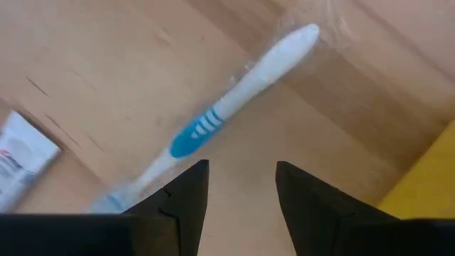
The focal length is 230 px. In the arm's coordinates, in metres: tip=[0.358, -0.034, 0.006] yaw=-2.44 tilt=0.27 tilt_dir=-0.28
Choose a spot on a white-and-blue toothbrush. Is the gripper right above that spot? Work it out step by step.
White-and-blue toothbrush: at (227, 114)
Spot straight below the gripper: (249, 159)
Offset right in the image ≈ -0.011 m
Offset up in the image ≈ 0.025 m
Image right, in the arm's axes = (cos(yaw), sin(yaw)) = (cos(-2.44), sin(-2.44)) = (-0.764, -0.645)
Image up, in the arm's axes = (-sin(yaw), cos(yaw)) = (0.645, -0.764)
Move = offset right × image right + offset up × image up = -0.011 × (-0.764, -0.645) + 0.025 × (0.645, -0.764) = (0.025, -0.012) m
New position = tip + move = (0.358, -0.034) + (0.025, -0.012) = (0.383, -0.046) m
Length of the move = √(0.025² + (-0.012)²) = 0.028 m
Lined up (within 0.02 m)? 0.028 ≥ 0.02, so no
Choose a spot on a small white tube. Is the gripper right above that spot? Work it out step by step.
Small white tube: at (21, 160)
Spot straight below the gripper: (249, 159)
Offset right in the image ≈ -0.133 m
Offset up in the image ≈ -0.004 m
Image right, in the arm's axes = (cos(yaw), sin(yaw)) = (cos(-2.44), sin(-2.44)) = (-0.764, -0.645)
Image up, in the arm's axes = (-sin(yaw), cos(yaw)) = (0.645, -0.764)
Move = offset right × image right + offset up × image up = -0.133 × (-0.764, -0.645) + (-0.004) × (0.645, -0.764) = (0.099, 0.089) m
New position = tip + move = (0.358, -0.034) + (0.099, 0.089) = (0.457, 0.055) m
Length of the move = √(0.099² + 0.089²) = 0.133 m
Lined up (within 0.02 m)? 0.133 ≥ 0.02, so no
